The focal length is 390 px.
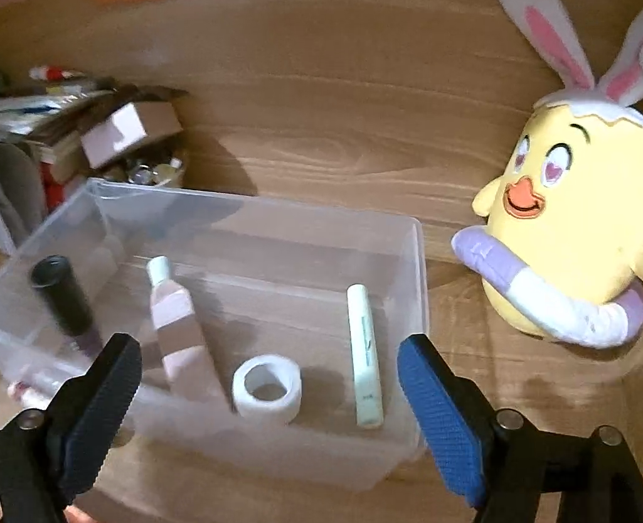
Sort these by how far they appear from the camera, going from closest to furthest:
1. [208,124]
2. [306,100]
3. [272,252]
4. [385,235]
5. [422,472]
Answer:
[422,472] < [385,235] < [272,252] < [306,100] < [208,124]

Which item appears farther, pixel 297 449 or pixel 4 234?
pixel 4 234

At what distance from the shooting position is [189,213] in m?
0.275

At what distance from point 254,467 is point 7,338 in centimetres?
15.3

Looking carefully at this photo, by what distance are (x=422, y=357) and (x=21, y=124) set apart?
13.12 inches

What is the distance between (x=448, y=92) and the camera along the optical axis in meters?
0.299

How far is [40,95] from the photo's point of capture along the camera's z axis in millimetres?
268

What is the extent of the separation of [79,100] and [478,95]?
0.350 metres

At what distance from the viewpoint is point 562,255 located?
0.672 feet

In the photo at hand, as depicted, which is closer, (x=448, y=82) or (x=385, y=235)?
(x=385, y=235)

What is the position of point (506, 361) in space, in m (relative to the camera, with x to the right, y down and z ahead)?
(0.139, 0.074, 0.258)

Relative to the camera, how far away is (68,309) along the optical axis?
0.581 feet

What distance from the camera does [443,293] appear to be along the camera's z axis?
1.017ft

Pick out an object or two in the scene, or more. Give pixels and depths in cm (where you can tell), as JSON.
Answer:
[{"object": "yellow bunny-eared plush", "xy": [581, 226], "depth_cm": 19.6}, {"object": "dark cylinder", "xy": [64, 295], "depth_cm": 17.2}, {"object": "clear plastic bin", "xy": [186, 213]}, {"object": "white tape roll", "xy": [268, 389], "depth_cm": 21.9}, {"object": "pink tube", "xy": [180, 326], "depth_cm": 24.8}, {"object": "pale green stick", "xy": [365, 358], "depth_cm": 24.0}]

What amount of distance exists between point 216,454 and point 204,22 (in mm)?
339

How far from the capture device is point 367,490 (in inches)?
7.45

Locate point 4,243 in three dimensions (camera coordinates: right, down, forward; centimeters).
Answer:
(-31.0, -1.4, 28.8)

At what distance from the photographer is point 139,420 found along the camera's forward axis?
7.10 inches
